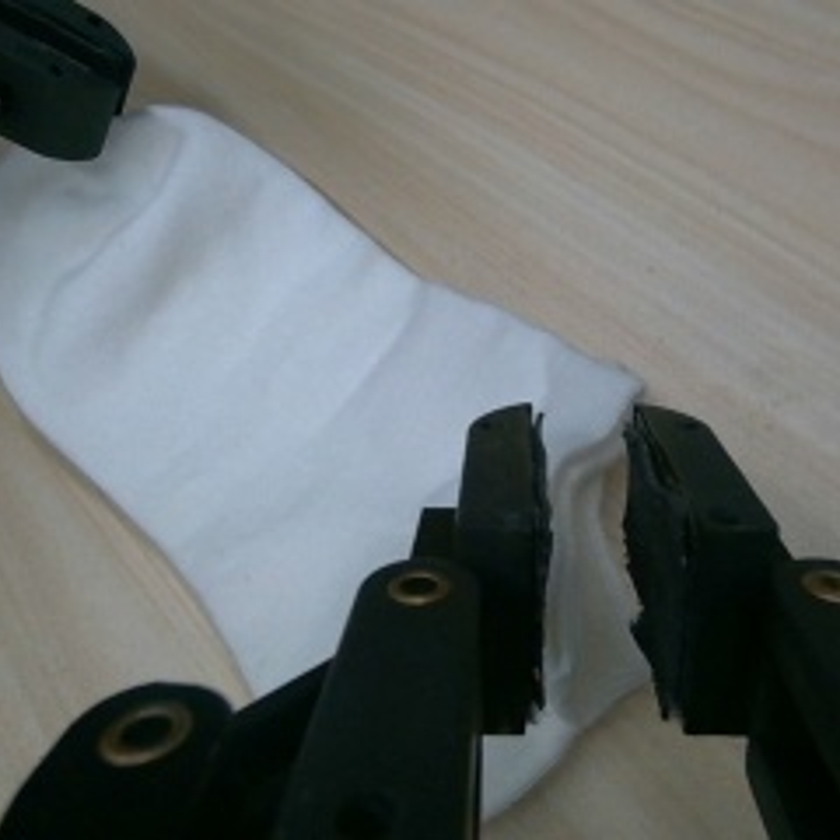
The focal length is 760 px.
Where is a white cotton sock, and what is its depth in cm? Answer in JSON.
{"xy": [253, 376], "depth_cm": 17.4}
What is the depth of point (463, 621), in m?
0.065
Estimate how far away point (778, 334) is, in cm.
15.9
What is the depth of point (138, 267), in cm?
18.3
